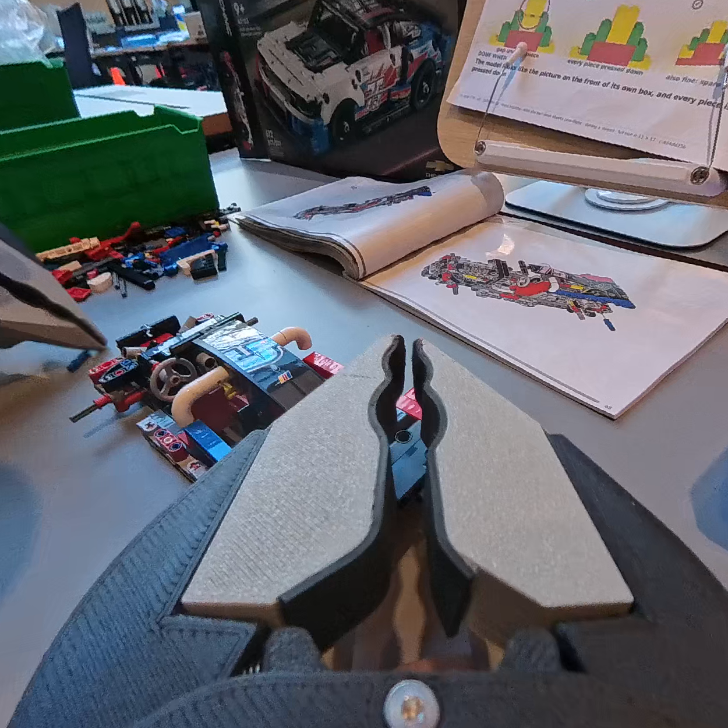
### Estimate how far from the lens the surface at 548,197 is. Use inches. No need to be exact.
21 in

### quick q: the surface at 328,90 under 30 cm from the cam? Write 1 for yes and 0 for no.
0

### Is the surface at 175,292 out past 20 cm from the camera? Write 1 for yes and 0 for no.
1

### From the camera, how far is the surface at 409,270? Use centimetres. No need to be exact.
42 cm

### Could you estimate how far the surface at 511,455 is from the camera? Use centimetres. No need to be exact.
9 cm

